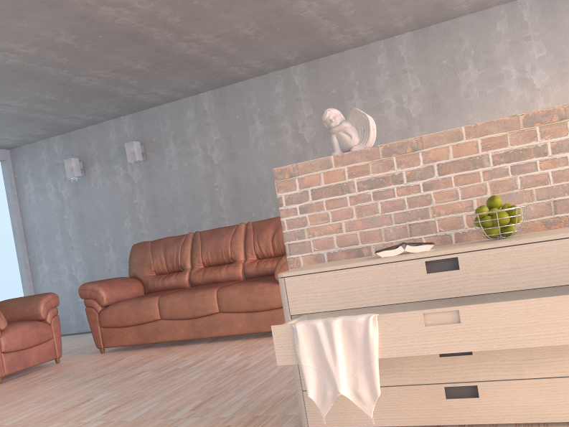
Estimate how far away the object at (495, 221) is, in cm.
225.7
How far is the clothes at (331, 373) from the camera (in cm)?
211.0
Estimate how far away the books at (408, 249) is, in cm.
234.9
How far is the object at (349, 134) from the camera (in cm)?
276.5
